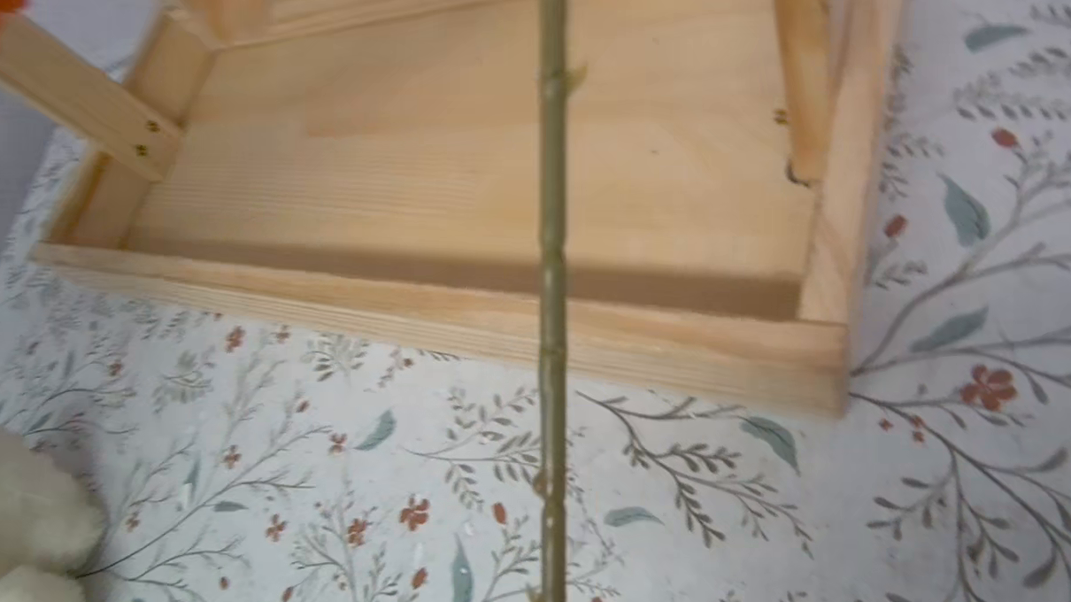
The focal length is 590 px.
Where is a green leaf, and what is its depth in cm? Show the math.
Pixel: (970, 221)
Endpoints: (952, 180), (979, 240)
Span in pixels = sqrt((979 - 952)^2 + (240 - 180)^2) = 66 px
Physical span ≈ 2.5 cm
Distance = focal length * physical span / span in pixels = 590 * 2.5 / 66 = 22.3 cm
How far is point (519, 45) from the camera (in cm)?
37.5
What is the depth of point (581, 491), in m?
0.260
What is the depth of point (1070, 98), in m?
0.231
